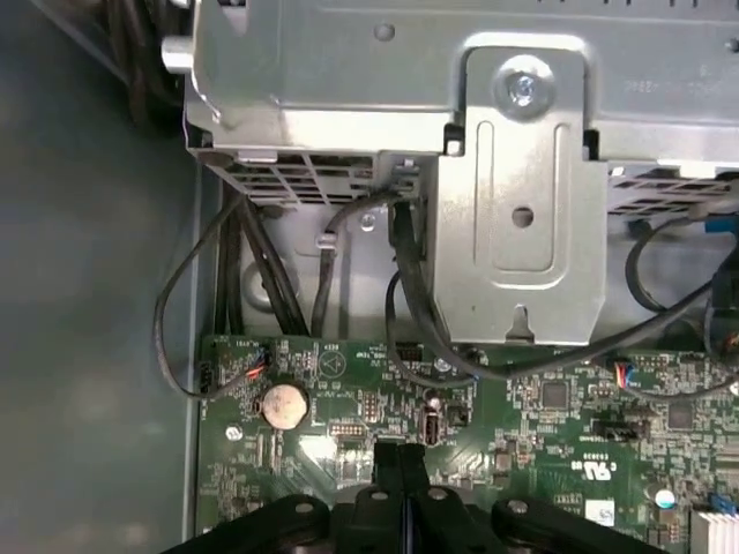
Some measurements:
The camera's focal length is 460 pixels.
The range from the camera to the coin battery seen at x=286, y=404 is 20.4cm.
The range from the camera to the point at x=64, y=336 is 11.7cm.
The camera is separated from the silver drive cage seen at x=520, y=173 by 12.8cm.
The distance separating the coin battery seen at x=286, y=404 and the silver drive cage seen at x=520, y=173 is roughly 13.8cm.
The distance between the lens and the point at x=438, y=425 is 19.5cm.
